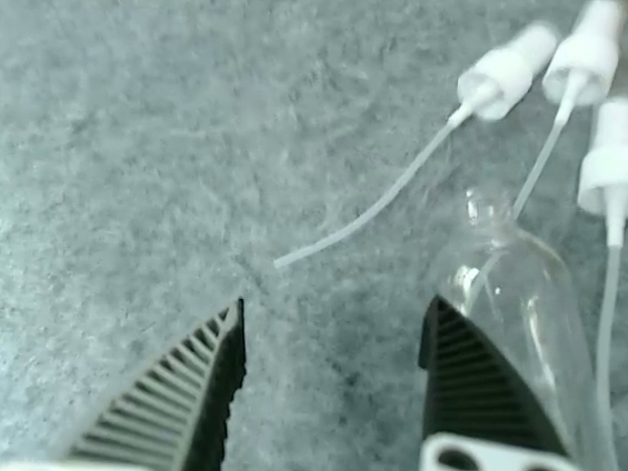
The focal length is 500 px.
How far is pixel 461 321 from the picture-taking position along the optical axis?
0.384 feet

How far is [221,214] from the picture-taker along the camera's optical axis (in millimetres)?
204

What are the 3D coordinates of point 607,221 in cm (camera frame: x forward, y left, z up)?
(16.9, -9.6, 0.5)

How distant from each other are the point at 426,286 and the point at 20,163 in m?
0.195

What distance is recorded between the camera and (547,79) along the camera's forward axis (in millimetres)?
194

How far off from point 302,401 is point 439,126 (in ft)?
0.389

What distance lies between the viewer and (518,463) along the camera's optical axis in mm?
75

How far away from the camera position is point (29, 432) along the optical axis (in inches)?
7.11

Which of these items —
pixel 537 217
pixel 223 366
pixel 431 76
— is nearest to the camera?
pixel 223 366

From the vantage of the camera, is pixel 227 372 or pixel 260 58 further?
pixel 260 58

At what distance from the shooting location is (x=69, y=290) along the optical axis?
202 millimetres

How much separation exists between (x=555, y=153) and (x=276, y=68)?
0.406ft

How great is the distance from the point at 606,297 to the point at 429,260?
0.056 meters

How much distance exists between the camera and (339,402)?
16.7 centimetres

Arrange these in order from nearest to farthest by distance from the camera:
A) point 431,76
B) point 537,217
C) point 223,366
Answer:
point 223,366 → point 537,217 → point 431,76

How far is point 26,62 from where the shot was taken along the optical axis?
265mm

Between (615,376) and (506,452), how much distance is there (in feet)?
0.333

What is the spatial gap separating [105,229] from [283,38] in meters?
0.121

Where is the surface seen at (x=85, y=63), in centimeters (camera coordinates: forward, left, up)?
(25.5, 11.8, 8.9)

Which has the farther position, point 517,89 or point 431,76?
point 431,76

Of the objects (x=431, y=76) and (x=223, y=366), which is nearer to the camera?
(x=223, y=366)

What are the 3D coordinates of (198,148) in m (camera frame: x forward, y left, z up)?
(0.219, 0.051, 0.039)

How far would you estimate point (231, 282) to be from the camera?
0.625 ft
